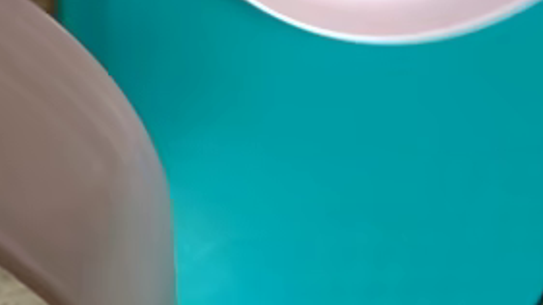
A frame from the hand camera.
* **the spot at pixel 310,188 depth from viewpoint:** 26 centimeters
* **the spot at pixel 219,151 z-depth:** 24 centimeters
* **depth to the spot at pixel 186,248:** 26 centimeters
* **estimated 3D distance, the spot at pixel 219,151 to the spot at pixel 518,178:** 13 centimeters
